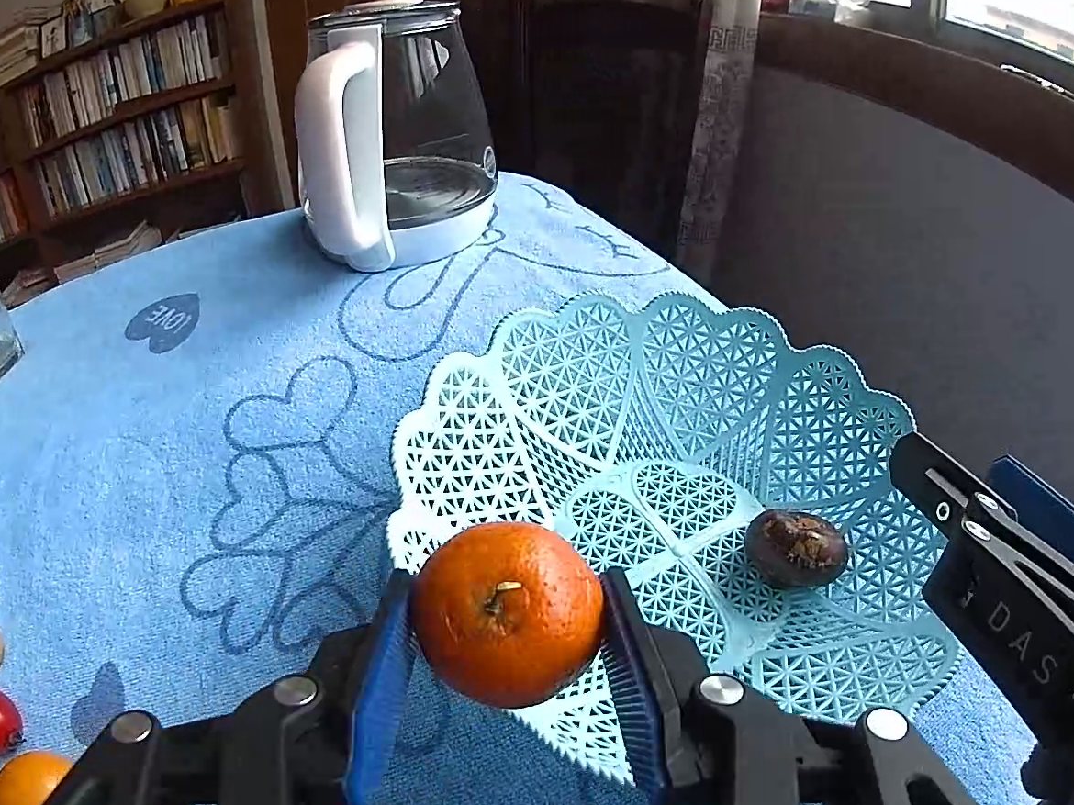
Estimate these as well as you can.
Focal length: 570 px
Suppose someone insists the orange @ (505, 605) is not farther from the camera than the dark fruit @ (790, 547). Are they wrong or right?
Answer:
right
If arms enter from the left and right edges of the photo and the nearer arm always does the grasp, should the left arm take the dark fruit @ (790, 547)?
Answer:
no
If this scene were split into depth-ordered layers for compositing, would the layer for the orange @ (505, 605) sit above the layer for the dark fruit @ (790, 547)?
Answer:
yes
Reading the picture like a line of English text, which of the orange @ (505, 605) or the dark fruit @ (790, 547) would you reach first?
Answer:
the orange
